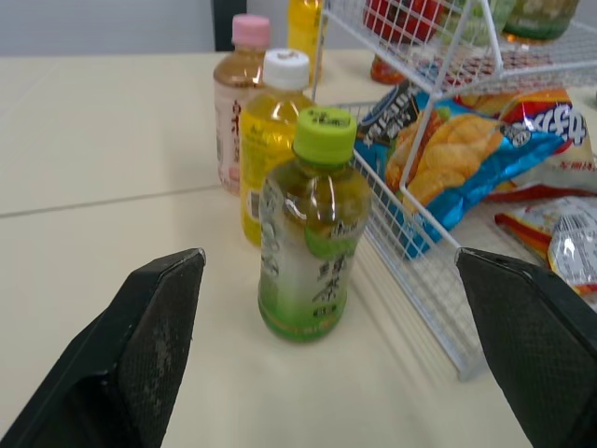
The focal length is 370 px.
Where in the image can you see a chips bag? column 465, row 154
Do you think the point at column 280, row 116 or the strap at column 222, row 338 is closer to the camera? I don't see any strap in this image.
